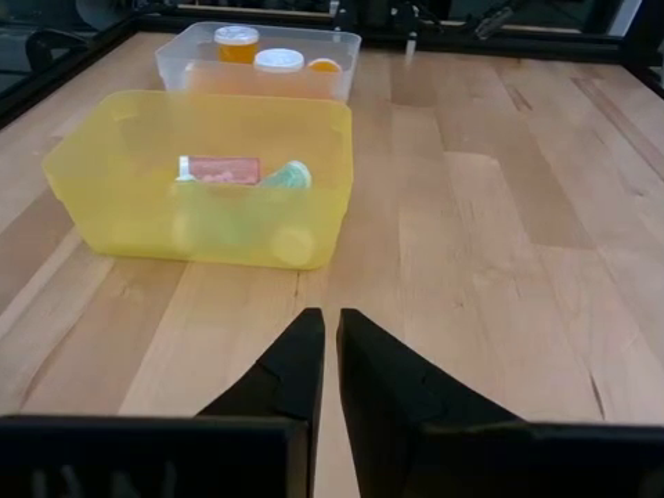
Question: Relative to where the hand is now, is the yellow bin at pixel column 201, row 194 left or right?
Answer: left

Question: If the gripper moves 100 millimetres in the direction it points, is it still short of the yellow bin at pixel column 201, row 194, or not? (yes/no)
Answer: yes

